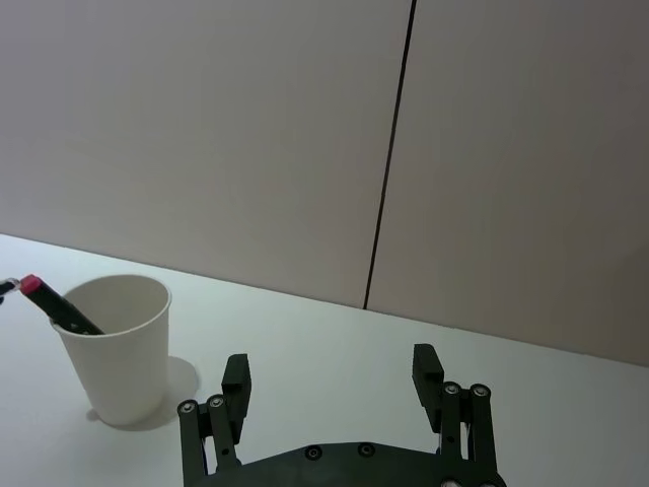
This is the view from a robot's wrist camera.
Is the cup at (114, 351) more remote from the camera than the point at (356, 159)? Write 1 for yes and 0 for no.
0
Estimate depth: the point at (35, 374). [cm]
~37.8 cm
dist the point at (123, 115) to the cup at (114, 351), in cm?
~31.3 cm
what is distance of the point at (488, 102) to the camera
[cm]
~38.4 cm
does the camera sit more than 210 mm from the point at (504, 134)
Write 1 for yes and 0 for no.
1
